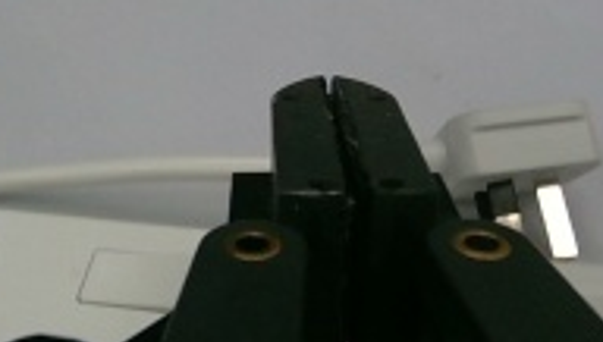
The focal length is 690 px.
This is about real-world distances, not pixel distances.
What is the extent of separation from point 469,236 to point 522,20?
0.19 metres

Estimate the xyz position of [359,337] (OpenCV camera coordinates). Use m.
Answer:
(0.007, 0.019, 0.082)

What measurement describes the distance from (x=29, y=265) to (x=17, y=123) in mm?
79

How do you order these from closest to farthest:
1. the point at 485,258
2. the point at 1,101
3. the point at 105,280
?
1. the point at 485,258
2. the point at 105,280
3. the point at 1,101

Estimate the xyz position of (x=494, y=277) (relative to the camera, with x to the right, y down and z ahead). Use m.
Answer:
(0.018, 0.010, 0.067)

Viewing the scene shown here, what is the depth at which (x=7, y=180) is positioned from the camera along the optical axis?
19.4 cm

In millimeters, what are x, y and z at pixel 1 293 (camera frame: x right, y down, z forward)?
(-68, 27, 155)

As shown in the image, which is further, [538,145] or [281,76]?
[281,76]

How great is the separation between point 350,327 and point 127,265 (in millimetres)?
88

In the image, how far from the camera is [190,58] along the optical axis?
9.36 inches

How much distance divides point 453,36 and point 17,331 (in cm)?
16.7

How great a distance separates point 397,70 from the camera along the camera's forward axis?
0.23m

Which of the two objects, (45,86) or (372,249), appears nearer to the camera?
(372,249)

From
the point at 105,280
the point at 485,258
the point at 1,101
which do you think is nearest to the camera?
the point at 485,258

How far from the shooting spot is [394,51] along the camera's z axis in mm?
236

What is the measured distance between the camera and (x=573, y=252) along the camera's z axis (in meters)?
0.18

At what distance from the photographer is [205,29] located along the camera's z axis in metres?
0.25

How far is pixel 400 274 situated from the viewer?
78 millimetres

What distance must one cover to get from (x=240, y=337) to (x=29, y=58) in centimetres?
21.3

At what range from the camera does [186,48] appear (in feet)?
0.79

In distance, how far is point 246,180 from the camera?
0.09m

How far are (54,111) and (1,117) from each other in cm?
1.8

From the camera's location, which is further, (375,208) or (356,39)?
(356,39)
